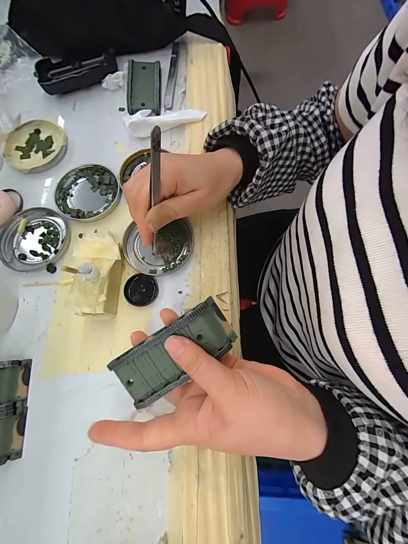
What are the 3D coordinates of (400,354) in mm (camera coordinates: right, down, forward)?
(115, 48, 136)

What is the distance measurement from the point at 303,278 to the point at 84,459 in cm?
26.9

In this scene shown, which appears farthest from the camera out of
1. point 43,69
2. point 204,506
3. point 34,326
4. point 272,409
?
point 43,69

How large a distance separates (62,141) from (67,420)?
33.7 cm

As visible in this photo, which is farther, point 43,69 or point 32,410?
point 43,69

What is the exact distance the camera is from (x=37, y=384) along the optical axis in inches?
9.19

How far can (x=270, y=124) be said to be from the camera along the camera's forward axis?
243mm

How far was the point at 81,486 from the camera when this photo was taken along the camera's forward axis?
21.0cm

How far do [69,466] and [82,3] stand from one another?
55.6cm

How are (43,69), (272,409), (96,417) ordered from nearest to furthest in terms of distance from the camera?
(272,409), (96,417), (43,69)

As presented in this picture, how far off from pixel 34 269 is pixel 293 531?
20.63 inches

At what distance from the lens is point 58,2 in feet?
1.063

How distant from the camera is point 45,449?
8.66 inches

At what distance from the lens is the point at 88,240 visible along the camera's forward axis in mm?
243

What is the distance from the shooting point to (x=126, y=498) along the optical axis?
206 millimetres

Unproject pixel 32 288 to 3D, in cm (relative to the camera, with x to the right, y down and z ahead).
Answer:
(-19.2, 1.9, 26.3)

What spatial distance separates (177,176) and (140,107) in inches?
7.27

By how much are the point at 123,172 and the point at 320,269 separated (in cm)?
25.7

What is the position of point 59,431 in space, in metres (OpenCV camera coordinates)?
(-0.138, 0.153, 0.223)

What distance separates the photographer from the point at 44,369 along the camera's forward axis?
0.776 ft

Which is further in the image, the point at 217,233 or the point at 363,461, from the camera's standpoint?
the point at 217,233

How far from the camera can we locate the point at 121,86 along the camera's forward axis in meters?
0.345
